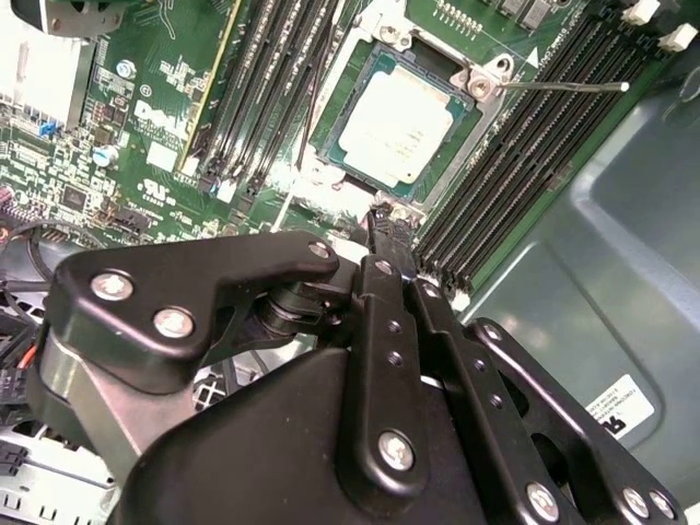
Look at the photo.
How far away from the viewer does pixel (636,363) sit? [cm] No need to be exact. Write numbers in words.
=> Fourteen centimetres
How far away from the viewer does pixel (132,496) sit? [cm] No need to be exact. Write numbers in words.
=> Five centimetres
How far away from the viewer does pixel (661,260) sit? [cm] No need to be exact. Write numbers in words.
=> Fifteen centimetres
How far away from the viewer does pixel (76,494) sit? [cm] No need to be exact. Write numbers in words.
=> Twenty-three centimetres
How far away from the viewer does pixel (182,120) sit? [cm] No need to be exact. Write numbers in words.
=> Twenty-one centimetres
